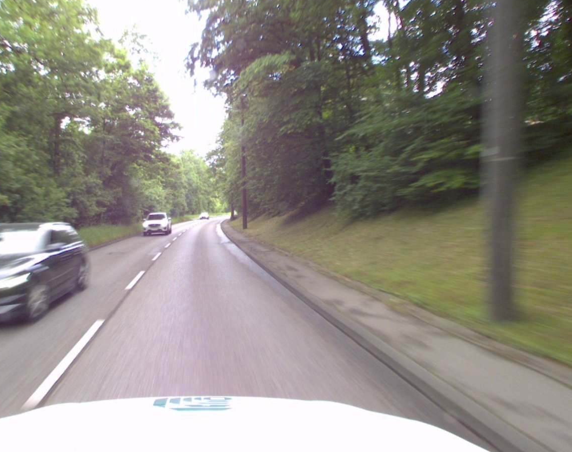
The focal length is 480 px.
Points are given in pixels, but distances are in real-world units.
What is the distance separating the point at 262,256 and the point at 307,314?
8325mm

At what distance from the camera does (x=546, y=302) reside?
20.7ft

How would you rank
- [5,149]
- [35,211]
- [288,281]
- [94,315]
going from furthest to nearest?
[35,211], [5,149], [288,281], [94,315]

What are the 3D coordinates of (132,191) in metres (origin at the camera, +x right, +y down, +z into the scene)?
(-14.59, -3.20, 43.47)

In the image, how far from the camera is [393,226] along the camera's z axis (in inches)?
557

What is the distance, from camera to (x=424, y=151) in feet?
48.6

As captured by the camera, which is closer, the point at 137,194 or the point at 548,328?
the point at 548,328

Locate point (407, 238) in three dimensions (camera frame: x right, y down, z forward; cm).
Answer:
(265, 28, 1220)

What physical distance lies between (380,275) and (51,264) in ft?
19.4

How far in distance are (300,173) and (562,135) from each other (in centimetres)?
1827

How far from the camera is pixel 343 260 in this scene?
12.2 metres

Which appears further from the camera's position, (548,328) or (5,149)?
(5,149)

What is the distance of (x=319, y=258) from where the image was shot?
1336cm

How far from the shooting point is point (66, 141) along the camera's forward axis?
26.0m

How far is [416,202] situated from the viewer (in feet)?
51.2

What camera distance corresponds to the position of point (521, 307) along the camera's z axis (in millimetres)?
6305

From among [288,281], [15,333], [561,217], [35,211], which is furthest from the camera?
[35,211]

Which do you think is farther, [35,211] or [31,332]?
[35,211]

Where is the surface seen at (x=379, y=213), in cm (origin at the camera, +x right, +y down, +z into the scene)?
(283, -40, 1685)

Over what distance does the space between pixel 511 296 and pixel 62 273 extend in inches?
258

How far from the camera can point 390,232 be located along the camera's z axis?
546 inches

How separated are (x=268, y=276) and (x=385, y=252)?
8.91 feet

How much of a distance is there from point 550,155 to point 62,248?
1162 centimetres
